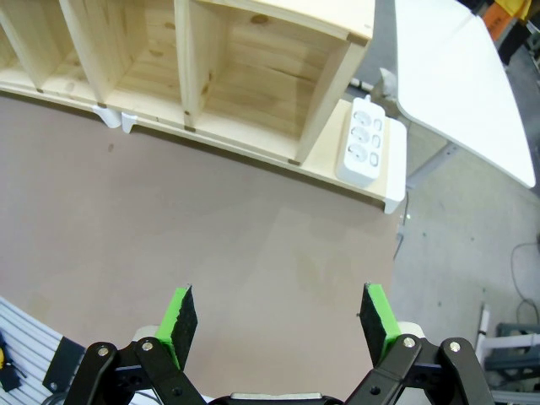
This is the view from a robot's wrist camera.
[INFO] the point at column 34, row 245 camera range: 0.44m
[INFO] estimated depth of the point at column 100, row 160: 0.52m
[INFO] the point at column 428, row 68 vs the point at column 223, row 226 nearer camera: the point at column 223, row 226
